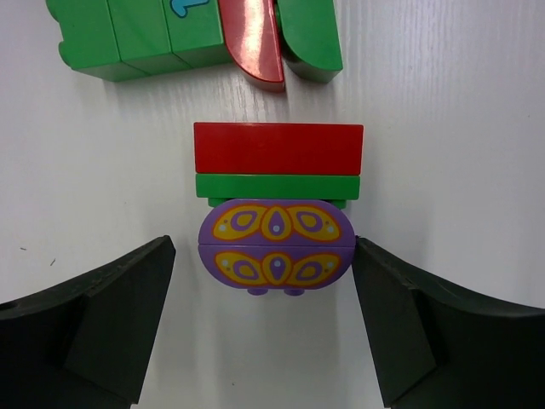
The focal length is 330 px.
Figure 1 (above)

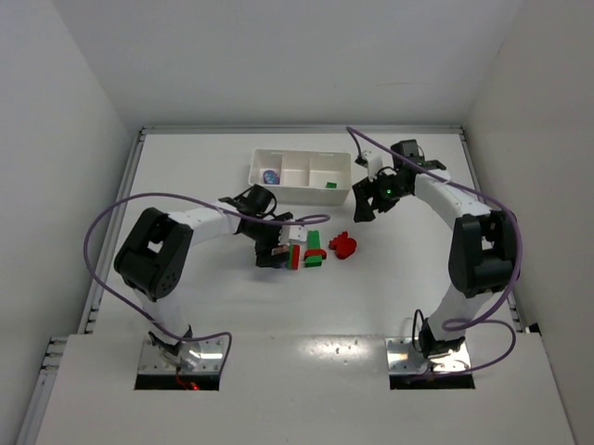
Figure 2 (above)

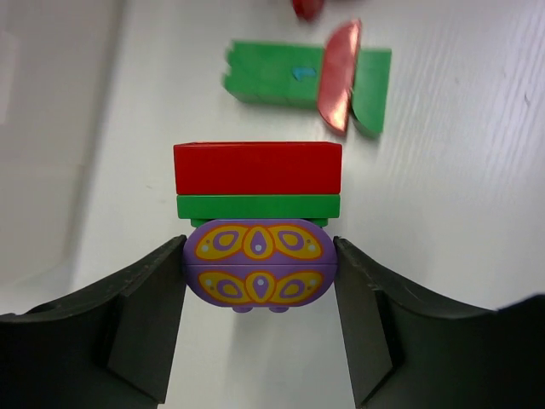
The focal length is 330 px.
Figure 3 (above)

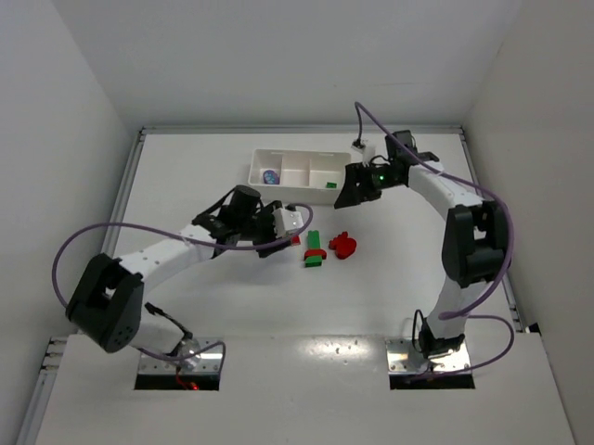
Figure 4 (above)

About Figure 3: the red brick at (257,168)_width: 2 cm
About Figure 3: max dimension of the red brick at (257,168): 6 cm
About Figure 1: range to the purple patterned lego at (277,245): 13 cm
